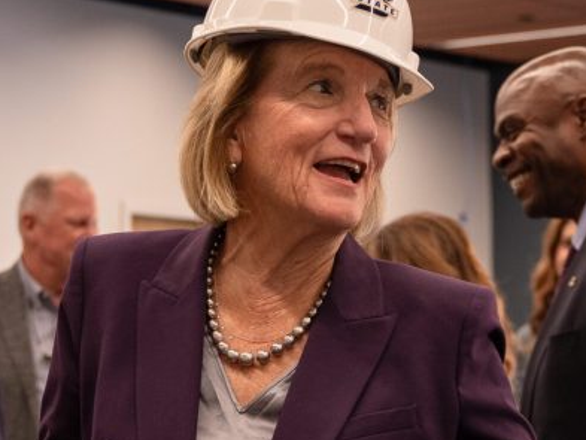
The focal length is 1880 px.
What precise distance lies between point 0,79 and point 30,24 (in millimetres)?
365

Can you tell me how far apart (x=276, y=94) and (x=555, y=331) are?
141cm

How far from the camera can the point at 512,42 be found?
38.5 ft

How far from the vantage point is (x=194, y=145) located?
2332mm

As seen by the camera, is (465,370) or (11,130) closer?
(465,370)

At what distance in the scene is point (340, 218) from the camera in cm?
221

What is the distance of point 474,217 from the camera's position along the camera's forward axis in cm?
1266

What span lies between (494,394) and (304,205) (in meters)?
0.31

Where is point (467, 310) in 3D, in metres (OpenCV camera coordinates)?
(0.21, 0.11, 2.24)

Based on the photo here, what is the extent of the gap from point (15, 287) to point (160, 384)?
369 cm

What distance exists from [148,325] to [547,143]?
1.81 meters

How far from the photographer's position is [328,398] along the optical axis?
7.09ft

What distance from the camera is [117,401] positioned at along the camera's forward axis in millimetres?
2222

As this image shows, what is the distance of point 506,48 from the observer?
12012mm

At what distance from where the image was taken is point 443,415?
2179 mm

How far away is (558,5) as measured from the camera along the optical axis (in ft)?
34.2

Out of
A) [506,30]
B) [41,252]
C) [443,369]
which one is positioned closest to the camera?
[443,369]

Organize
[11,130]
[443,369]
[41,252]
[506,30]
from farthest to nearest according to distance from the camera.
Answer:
1. [506,30]
2. [11,130]
3. [41,252]
4. [443,369]

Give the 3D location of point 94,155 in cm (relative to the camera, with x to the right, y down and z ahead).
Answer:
(-105, -34, 998)

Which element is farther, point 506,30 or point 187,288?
point 506,30

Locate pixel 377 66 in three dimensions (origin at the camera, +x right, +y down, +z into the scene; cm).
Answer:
(10, -19, 227)

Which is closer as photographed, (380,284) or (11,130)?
(380,284)

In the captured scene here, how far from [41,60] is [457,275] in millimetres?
6296
